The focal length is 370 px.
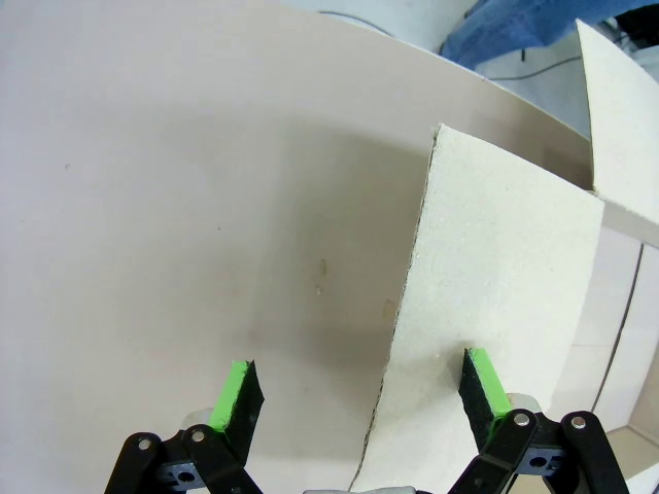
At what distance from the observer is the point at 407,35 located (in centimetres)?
110.9

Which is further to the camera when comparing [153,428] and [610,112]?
[153,428]

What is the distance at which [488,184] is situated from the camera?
0.436ft

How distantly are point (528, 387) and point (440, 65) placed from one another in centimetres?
22.6

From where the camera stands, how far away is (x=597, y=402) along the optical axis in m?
0.333

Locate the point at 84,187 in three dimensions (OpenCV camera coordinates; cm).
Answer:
(-16.5, -4.4, 21.2)

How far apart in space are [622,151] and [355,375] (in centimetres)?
24.6

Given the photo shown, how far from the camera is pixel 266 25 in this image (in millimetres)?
220

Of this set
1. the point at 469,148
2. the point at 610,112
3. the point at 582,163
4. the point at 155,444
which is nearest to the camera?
the point at 155,444

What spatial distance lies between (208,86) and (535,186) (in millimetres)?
202

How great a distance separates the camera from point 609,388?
0.335 metres

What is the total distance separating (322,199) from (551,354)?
167 mm

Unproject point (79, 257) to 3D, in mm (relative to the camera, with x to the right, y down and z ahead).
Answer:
(-172, 4, 218)

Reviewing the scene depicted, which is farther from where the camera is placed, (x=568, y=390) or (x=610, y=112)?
(x=568, y=390)

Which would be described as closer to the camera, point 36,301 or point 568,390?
point 36,301

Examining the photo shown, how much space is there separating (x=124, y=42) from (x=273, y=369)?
256mm

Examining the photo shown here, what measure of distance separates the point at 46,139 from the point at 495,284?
0.288 meters

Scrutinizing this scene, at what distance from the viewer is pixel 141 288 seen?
9.02 inches

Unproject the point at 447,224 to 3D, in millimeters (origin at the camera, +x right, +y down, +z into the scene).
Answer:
(43, -10, 132)

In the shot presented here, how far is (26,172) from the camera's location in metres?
0.200

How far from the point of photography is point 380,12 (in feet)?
3.548

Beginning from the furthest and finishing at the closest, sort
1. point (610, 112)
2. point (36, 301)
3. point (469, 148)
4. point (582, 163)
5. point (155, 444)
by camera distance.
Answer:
point (582, 163) → point (36, 301) → point (610, 112) → point (469, 148) → point (155, 444)

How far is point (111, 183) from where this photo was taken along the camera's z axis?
0.709 feet
